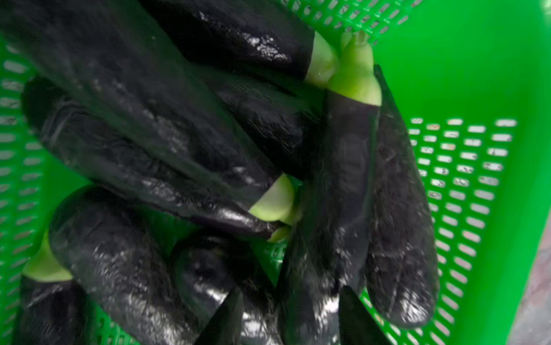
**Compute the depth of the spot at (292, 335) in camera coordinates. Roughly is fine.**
Maybe 96 millimeters.

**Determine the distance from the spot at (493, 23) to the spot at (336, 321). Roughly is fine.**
140 millimeters or so.

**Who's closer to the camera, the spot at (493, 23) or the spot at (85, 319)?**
The spot at (493, 23) is closer.

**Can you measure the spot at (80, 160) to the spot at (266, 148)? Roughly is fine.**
~79 millimeters

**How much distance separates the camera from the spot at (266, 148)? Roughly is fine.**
108 millimeters from the camera.

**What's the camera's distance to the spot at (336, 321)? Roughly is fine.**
Close to 90 millimeters.

